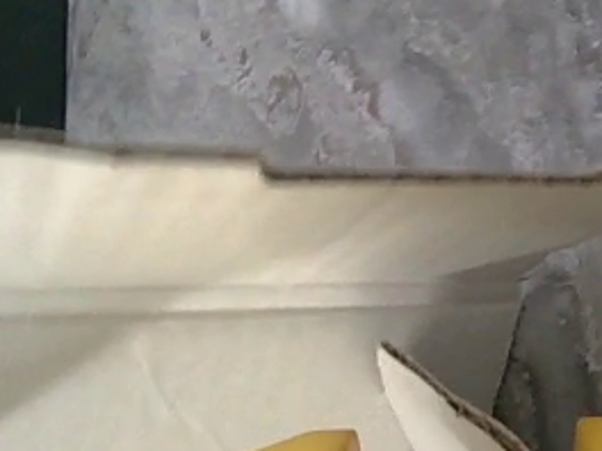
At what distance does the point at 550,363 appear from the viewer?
127 mm

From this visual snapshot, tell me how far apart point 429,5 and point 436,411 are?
73mm

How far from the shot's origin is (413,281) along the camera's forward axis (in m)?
0.123

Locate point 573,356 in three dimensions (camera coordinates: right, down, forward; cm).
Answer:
(3.8, 1.8, 12.2)

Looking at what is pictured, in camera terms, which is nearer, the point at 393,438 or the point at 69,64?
the point at 393,438

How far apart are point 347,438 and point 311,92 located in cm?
12.0

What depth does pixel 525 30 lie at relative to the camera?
0.426 feet

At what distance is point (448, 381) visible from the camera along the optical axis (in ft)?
0.441

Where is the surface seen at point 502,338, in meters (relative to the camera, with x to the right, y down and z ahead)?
(0.030, 0.017, 0.134)

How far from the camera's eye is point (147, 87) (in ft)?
1.069

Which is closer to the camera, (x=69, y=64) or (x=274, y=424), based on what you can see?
(x=274, y=424)

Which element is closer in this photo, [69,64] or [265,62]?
[265,62]

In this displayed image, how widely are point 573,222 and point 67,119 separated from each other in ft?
1.228

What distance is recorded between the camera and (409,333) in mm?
128

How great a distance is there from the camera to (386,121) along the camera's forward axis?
6.68 inches

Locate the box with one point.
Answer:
(3, 269)

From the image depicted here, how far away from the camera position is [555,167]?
0.125 metres

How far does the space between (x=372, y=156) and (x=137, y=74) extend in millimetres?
182
